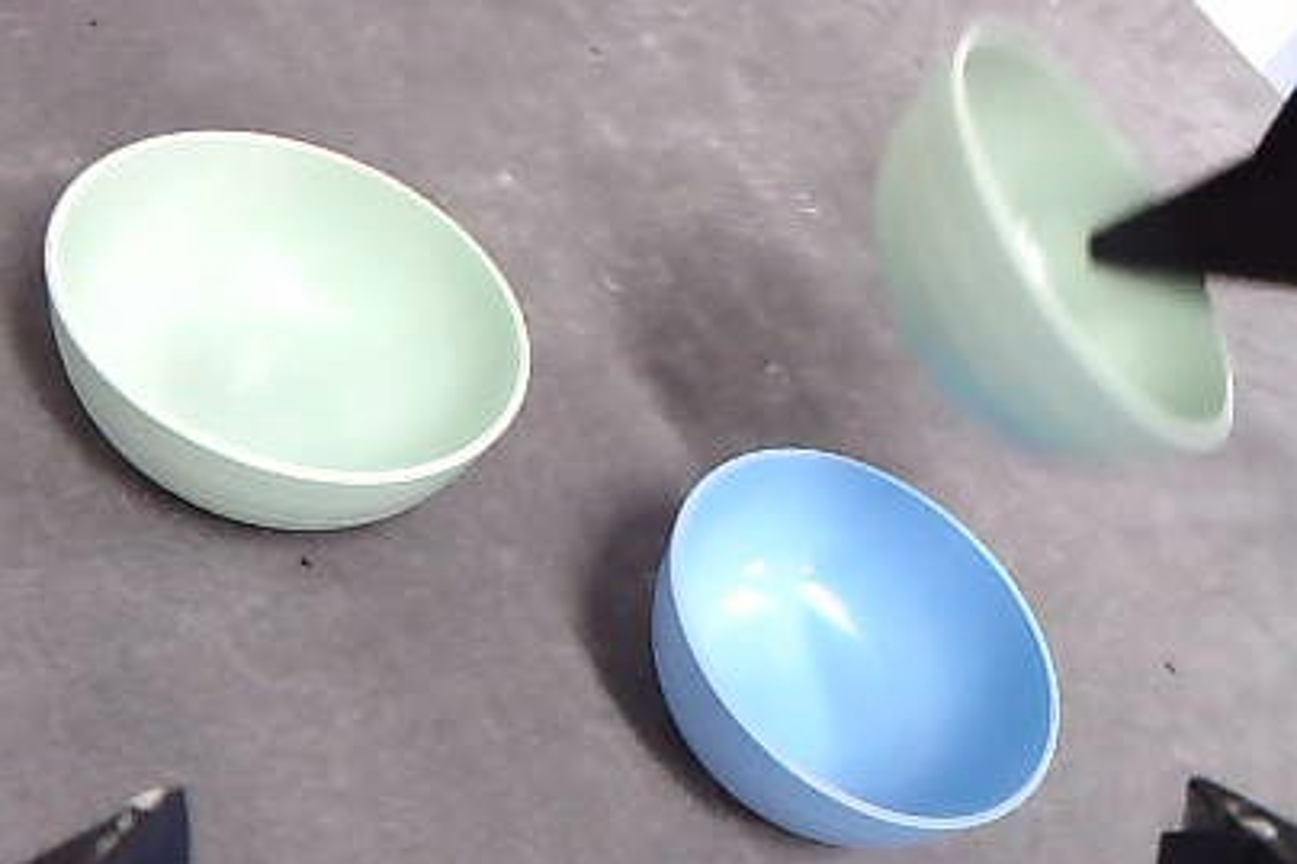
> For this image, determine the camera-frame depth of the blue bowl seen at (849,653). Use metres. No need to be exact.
0.50
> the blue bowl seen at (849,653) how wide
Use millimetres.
133
